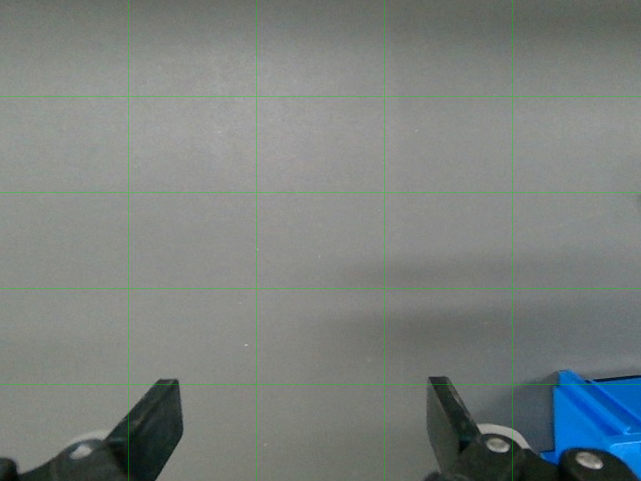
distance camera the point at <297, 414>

approx. 564mm

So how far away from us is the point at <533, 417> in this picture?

approx. 553mm

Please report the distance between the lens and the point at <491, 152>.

approx. 499mm

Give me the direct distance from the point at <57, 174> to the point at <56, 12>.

approx. 182mm

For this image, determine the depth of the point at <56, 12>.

approx. 488mm

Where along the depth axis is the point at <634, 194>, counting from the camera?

approx. 501mm

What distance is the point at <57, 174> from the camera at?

approx. 520mm

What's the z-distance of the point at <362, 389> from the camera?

approx. 555mm

